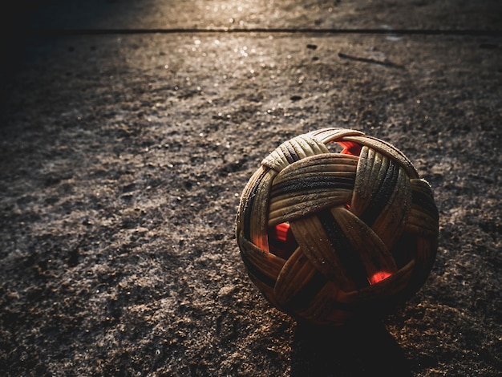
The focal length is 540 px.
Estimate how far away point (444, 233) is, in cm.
50.1
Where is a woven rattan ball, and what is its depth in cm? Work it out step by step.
Pixel: (337, 228)
Edge pixels: (237, 220), (436, 234)
Span in pixels = sqrt((436 - 237)^2 + (234 - 220)^2) = 199 px
Physical span: about 13.4 cm
Depth = focal length * physical span / span in pixels = 540 * 13.4 / 199 = 36.4 cm
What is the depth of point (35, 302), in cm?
47.0
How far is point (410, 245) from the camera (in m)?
0.36
